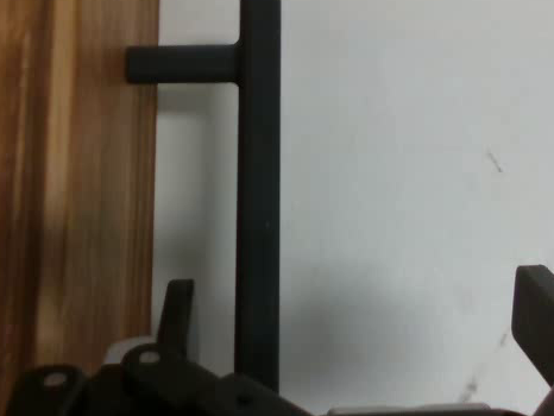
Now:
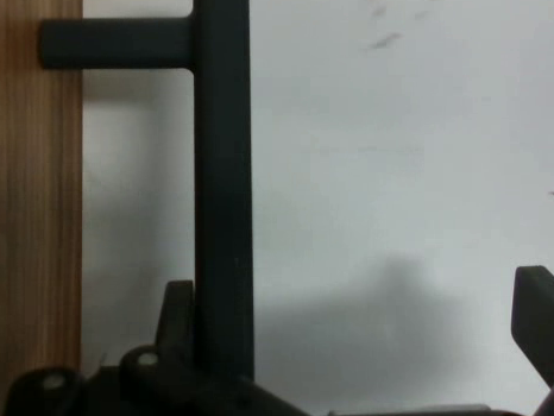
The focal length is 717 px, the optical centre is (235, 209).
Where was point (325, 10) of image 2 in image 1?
out of view
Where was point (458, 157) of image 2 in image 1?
out of view
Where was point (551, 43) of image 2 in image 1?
out of view
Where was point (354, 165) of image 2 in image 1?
out of view
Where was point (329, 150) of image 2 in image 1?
out of view
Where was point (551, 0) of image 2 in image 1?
out of view
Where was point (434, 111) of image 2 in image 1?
out of view
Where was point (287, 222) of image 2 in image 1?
out of view
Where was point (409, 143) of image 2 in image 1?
out of view
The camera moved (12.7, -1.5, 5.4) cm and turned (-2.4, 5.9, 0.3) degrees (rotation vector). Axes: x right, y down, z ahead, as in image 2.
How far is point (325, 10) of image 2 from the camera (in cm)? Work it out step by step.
In image 1: out of view, so can't triangulate
Depth by eye ≈ 24.8 cm
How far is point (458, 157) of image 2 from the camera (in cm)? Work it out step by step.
In image 1: out of view, so can't triangulate
Depth by eye ≈ 24.0 cm
